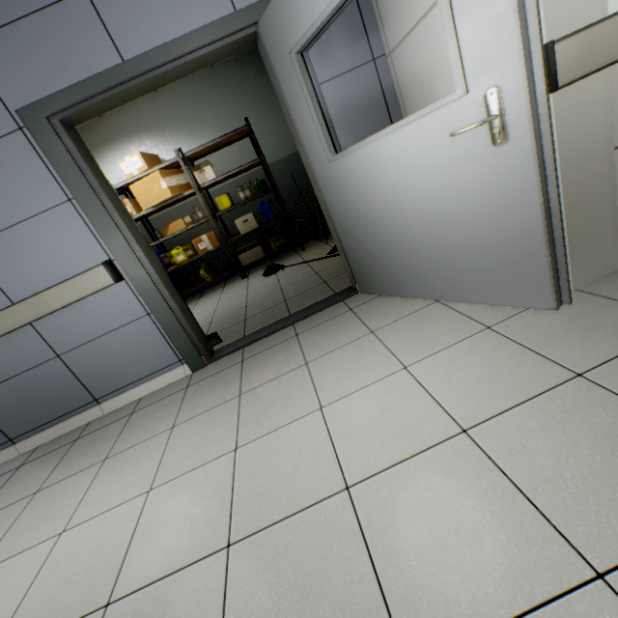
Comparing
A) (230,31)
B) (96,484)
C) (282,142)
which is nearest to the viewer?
(96,484)

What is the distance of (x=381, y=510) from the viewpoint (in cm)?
106

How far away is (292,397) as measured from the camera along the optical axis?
6.05ft

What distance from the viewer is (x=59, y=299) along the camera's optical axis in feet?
7.79

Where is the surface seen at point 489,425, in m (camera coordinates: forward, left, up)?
(1.17, -0.68, -0.44)

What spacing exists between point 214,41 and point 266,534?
111 inches

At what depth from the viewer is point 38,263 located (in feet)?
7.63

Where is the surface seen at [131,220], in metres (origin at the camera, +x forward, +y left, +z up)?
(2.48, 1.42, 0.71)

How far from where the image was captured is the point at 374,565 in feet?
3.04

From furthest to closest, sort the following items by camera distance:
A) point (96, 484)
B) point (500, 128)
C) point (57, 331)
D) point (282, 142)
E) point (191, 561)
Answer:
point (282, 142), point (57, 331), point (96, 484), point (500, 128), point (191, 561)

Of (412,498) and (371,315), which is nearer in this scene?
(412,498)

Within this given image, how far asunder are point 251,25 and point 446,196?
1.77 meters

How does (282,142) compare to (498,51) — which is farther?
(282,142)

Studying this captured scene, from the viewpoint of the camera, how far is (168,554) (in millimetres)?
1246

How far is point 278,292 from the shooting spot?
395 centimetres

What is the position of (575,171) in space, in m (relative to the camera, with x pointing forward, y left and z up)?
(1.44, -1.25, 0.64)

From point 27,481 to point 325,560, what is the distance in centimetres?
251

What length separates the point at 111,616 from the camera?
1118mm

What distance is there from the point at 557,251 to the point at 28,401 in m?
3.89

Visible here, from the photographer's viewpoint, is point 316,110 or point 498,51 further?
point 316,110

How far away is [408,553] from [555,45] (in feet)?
6.37

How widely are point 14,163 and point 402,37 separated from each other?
2.75 m

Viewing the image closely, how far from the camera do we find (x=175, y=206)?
5730 mm
